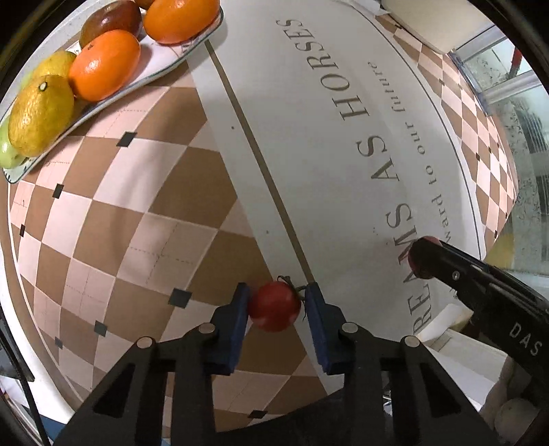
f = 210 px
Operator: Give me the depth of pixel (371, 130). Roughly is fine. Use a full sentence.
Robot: Pixel (371, 130) appears at a camera distance of 5in.
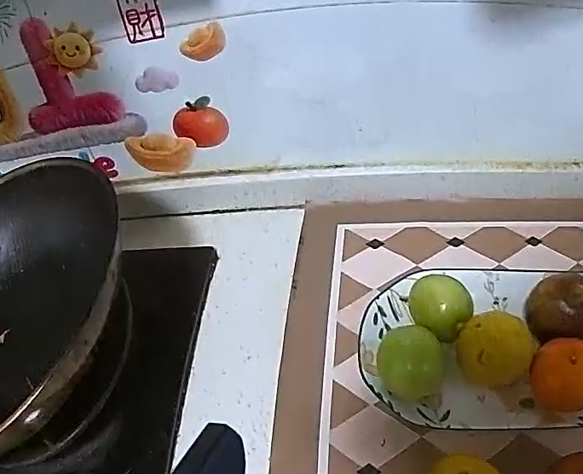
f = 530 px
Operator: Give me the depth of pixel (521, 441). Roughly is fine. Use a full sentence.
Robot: Pixel (521, 441) appears at a camera distance of 14in.
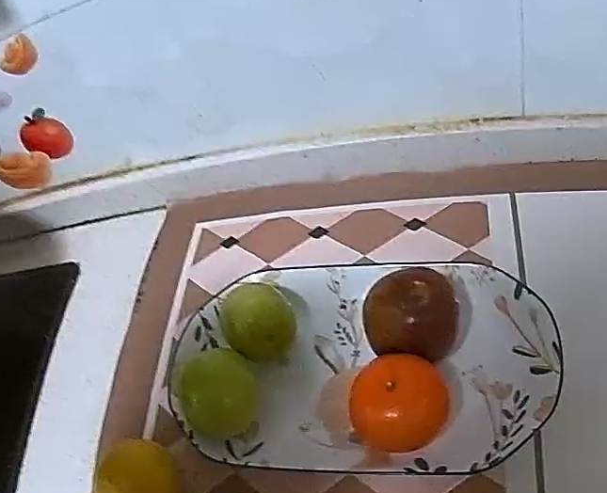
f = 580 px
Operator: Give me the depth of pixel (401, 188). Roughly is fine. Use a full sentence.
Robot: Pixel (401, 188) appears at a camera distance of 20in.
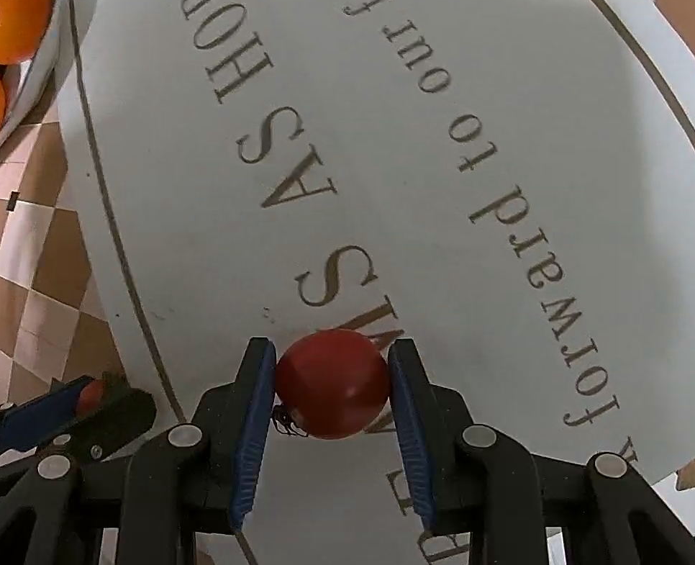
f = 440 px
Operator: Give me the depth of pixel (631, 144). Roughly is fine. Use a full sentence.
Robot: Pixel (631, 144) appears at a camera distance of 5in.
